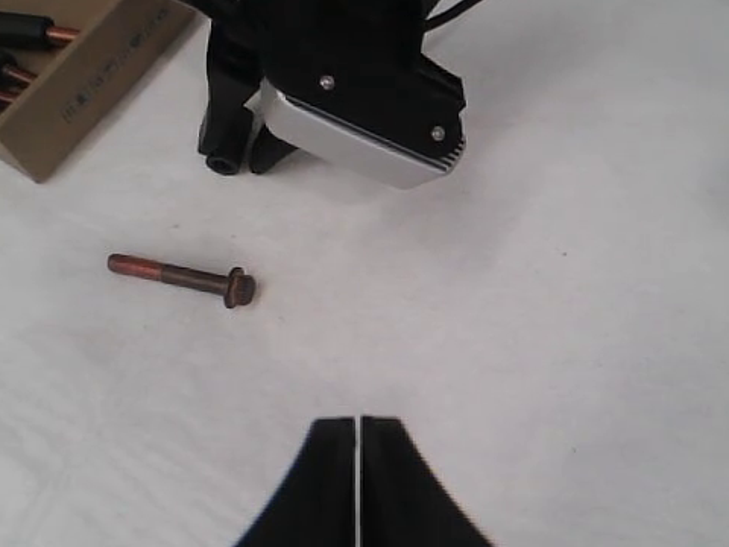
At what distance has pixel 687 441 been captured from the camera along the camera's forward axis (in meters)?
0.346

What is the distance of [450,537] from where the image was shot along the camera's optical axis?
0.081 metres

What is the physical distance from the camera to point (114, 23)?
0.381 meters

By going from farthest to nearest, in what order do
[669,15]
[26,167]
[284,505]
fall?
[669,15]
[26,167]
[284,505]

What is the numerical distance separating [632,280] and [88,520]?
28.0 centimetres

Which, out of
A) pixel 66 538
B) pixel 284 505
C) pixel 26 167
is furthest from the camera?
pixel 26 167

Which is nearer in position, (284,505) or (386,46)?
(284,505)

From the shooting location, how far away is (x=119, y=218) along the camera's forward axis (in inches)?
15.39

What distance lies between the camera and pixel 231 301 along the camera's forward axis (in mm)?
360

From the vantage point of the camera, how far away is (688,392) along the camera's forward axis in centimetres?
35.4

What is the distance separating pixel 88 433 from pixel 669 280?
0.947 feet

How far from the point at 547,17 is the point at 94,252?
0.284 m

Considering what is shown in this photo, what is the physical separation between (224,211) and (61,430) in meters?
0.133

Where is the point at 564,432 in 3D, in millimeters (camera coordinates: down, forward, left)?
(73, 349, -92)

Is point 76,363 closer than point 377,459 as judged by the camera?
No

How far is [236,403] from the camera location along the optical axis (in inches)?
13.98

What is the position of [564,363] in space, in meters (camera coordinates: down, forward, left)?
(0.043, 0.360, -0.095)

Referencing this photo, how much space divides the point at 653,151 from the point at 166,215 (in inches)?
10.20

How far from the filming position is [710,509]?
0.335 metres

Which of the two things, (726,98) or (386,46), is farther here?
(726,98)

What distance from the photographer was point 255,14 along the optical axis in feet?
0.871

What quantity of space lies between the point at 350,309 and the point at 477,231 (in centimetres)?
7.8

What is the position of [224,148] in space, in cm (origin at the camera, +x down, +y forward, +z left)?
(-6.4, 38.3, 7.2)
